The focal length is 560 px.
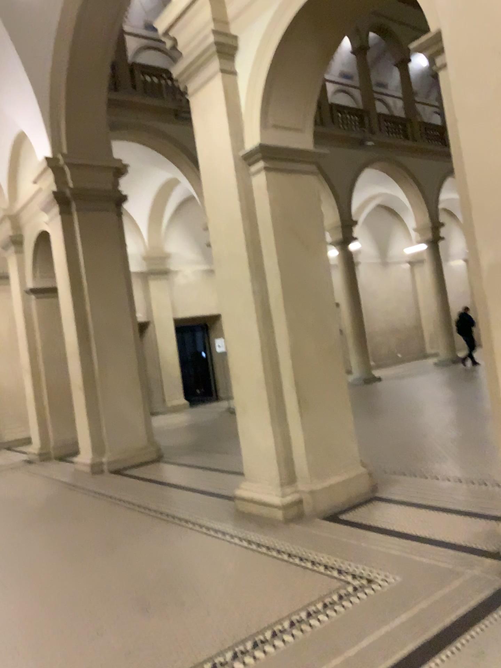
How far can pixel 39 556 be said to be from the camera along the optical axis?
4762 millimetres

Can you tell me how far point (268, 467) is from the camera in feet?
16.0

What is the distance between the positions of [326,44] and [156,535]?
14.6 ft

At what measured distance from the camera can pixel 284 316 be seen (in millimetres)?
4820

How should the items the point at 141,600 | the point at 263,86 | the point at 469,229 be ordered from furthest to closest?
the point at 263,86, the point at 141,600, the point at 469,229

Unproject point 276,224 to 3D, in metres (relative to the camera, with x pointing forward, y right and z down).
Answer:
(4.90, 0.24, -0.90)

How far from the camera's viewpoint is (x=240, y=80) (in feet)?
15.9

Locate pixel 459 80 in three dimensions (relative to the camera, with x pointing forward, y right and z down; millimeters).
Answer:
(3080, 1158, -1356)

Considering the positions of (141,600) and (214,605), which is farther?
(141,600)

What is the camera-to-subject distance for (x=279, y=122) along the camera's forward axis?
4863mm

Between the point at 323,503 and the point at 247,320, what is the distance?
1701 mm

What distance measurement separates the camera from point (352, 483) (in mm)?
4945

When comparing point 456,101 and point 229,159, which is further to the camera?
point 229,159

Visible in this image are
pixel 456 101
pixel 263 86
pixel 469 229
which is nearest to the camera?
pixel 456 101

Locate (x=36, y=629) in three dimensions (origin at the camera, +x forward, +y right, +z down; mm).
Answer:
(3410, -1300, 1845)

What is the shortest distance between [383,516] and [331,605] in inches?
59.7

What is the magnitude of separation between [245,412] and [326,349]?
2.99 feet

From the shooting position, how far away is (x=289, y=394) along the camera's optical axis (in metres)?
4.77

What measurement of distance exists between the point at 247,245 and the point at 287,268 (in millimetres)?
404

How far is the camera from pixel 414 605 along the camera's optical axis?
303 cm

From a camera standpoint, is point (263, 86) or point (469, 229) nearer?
point (469, 229)

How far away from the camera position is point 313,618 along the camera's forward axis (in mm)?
3066

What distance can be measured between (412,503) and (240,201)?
299 centimetres
